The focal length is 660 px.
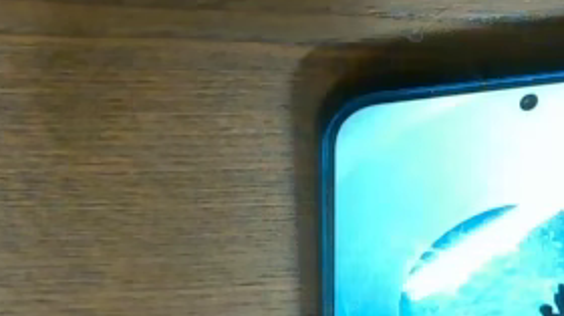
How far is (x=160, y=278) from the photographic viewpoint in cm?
13.5

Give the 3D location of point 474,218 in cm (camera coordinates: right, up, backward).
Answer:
(3.7, -1.1, -13.0)

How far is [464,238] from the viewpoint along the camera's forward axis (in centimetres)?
13.2

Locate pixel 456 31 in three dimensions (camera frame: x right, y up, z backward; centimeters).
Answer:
(3.2, 2.3, -11.8)

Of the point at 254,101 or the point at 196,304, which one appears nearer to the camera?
the point at 254,101

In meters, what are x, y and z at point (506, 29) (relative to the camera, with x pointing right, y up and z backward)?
(0.041, 0.024, -0.120)

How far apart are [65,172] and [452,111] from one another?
0.07 m

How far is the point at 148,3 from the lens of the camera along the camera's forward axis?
0.10 meters

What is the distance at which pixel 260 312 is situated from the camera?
0.476ft

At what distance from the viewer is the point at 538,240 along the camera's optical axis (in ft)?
0.45

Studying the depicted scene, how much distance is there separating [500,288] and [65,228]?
0.09 meters

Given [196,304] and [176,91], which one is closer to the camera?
[176,91]

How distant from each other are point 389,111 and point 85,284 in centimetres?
6.9

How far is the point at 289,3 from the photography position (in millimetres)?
109

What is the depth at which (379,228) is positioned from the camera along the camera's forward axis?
0.418 ft

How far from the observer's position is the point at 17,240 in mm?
124

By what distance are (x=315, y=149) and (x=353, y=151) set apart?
10mm

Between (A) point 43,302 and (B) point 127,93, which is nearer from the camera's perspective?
(B) point 127,93

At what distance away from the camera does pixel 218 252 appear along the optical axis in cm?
13.4

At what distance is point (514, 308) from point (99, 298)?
0.09m
